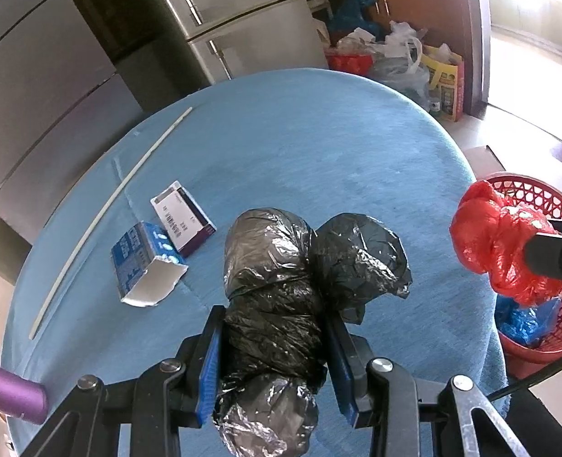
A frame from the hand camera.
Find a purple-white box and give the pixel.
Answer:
(x=183, y=220)
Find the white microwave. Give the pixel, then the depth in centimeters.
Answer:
No white microwave in view, so I can't say.
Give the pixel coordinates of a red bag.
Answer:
(x=495, y=243)
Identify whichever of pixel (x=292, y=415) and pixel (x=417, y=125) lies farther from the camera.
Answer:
pixel (x=417, y=125)
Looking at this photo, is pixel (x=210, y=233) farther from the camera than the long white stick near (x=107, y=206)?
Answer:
no
